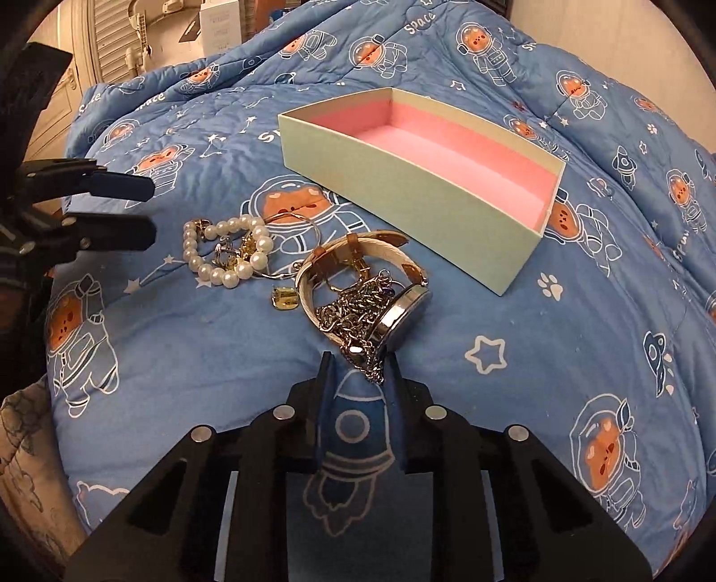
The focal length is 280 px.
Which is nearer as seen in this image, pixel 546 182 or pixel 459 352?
pixel 459 352

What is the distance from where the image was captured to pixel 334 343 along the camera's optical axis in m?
0.120

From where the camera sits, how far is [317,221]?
6.89 inches

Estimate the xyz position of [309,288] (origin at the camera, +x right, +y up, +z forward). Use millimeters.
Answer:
(-24, 0, 136)

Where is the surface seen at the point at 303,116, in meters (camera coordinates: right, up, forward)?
(-0.045, 0.143, 0.194)

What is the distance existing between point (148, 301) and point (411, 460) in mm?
154

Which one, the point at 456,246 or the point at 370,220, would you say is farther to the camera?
the point at 370,220

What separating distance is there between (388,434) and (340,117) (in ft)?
0.838

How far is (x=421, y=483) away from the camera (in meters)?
0.086

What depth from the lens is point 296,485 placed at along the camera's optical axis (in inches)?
3.24

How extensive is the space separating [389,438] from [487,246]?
10.4cm

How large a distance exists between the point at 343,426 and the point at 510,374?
8.3 centimetres

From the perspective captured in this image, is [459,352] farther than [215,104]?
No

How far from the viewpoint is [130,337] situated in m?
0.110

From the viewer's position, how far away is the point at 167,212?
16.9 centimetres

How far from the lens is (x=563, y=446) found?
9.2 cm

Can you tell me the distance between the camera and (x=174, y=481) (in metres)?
0.047
